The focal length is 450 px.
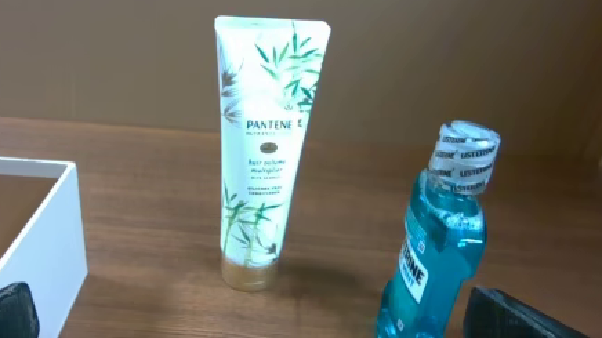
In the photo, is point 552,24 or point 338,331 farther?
point 552,24

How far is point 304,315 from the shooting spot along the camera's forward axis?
1.151ft

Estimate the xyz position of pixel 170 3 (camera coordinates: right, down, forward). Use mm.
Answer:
(-163, -207, 537)

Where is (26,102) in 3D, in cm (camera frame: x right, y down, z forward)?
(-37.9, -9.1, 58.1)

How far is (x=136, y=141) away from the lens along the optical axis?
0.57 m

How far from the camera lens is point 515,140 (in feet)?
2.23

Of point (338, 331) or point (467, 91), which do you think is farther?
point (467, 91)

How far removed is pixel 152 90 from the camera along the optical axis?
59.0cm

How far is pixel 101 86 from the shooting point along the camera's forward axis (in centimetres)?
57.9

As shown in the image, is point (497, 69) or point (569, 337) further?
point (497, 69)

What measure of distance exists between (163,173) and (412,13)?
368 millimetres

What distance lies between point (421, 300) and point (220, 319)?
0.484 feet

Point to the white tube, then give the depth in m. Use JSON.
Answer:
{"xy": [260, 152], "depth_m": 0.308}

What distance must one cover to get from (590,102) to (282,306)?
21.91 inches

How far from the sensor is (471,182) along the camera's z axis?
254 mm

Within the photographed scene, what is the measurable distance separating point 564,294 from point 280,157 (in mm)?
288

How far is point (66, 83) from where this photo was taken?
22.58 inches

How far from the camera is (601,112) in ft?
2.20
